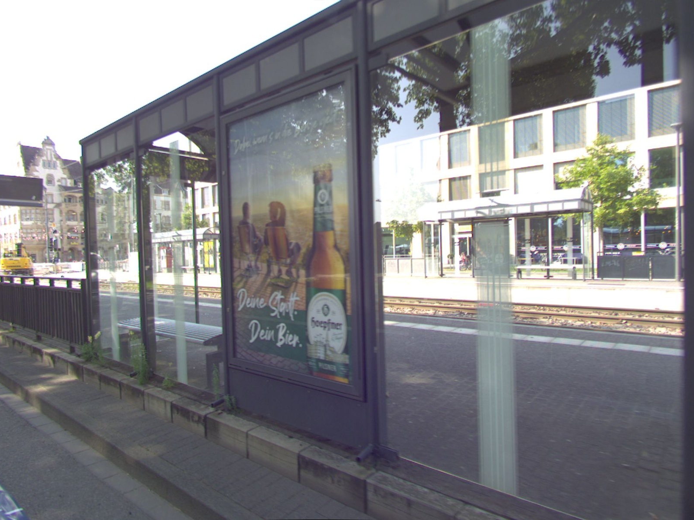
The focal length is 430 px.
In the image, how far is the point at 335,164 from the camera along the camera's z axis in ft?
8.31

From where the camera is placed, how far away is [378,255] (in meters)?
2.32

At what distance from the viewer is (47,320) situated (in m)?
5.79

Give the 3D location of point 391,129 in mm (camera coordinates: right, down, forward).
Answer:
(228, -649, 2230)

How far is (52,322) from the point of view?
565 centimetres

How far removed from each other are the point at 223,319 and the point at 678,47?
23.1 feet

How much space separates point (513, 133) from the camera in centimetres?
193

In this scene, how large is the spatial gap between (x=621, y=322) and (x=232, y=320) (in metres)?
7.46

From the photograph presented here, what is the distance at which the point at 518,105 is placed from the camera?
74.9 inches

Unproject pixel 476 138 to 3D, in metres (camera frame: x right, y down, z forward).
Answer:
(0.60, -0.55, 2.06)

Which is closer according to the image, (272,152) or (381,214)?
(381,214)

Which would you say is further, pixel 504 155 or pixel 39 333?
pixel 39 333

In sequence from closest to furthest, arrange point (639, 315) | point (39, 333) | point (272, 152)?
point (272, 152), point (39, 333), point (639, 315)

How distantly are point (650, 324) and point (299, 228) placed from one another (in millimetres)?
8461

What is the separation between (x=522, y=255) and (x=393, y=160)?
0.80m

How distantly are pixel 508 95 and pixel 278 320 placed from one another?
5.81 meters

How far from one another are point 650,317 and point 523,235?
9.57 m

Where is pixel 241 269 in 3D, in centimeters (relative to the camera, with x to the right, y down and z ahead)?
(-77, 7, 313)

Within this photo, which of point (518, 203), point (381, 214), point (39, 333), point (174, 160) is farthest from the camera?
point (39, 333)

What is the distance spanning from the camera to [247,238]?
3.04 m

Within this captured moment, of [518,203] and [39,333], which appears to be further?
[39,333]

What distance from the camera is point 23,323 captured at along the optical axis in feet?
21.7

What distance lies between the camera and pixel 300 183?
8.99ft
